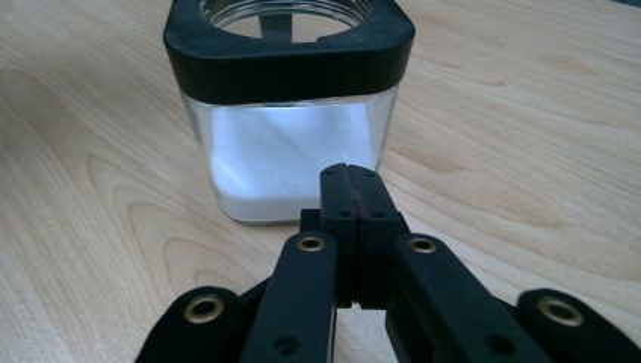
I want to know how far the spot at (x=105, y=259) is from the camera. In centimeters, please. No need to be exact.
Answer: 13 centimeters
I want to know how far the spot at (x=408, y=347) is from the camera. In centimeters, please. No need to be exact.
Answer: 7 centimeters
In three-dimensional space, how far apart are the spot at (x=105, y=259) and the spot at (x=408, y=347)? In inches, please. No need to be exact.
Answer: 5 inches
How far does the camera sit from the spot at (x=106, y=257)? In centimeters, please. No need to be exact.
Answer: 13 centimeters
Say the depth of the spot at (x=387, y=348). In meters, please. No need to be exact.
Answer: 0.11 meters
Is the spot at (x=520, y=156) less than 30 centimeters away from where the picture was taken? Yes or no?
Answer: Yes
